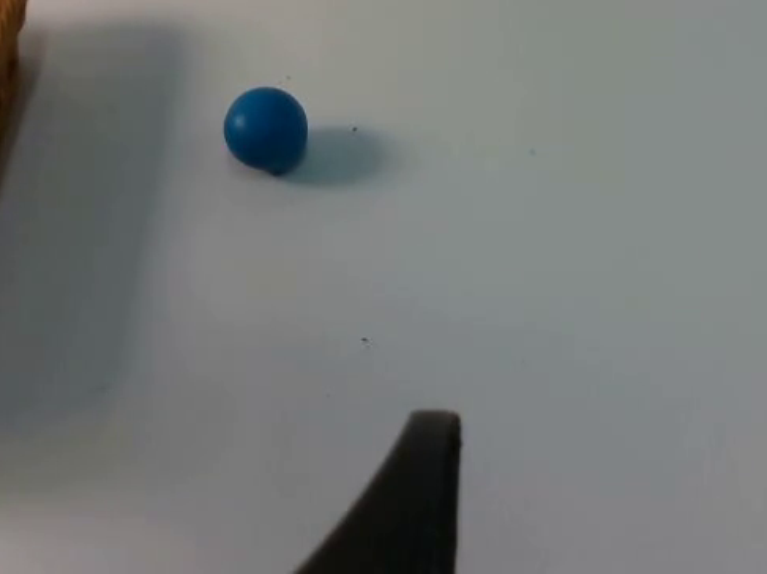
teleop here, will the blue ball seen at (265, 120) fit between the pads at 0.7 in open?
no
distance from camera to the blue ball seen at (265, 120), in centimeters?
I'd say 48.2 cm.
